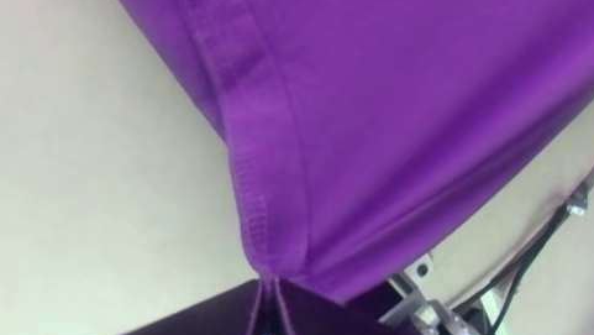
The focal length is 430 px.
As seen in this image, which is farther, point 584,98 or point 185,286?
point 584,98

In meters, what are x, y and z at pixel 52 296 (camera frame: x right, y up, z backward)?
(-0.120, -0.063, -0.179)

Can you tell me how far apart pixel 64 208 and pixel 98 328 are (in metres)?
0.070

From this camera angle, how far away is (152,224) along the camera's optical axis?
185mm

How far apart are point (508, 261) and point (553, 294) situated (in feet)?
0.314

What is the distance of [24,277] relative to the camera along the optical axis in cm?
17.1

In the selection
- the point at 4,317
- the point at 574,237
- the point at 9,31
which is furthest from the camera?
the point at 574,237

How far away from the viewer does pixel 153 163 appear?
17.6 cm

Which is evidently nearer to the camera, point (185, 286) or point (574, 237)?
point (185, 286)

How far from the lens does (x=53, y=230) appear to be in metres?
0.170

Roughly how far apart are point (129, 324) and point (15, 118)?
0.386ft

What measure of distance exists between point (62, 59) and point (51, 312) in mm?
125

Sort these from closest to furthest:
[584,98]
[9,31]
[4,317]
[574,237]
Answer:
1. [9,31]
2. [4,317]
3. [584,98]
4. [574,237]

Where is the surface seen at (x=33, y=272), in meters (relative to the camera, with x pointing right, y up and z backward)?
(-0.126, -0.050, -0.172)

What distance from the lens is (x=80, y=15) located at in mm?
147

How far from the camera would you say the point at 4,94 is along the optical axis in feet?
0.478

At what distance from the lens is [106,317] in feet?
0.630

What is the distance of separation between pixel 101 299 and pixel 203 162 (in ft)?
0.287

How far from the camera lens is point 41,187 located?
16.3 cm

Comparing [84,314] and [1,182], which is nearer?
[1,182]

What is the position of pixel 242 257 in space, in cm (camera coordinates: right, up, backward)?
(-2.6, -4.4, -20.4)

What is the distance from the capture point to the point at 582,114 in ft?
0.833

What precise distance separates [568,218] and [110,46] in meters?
0.327
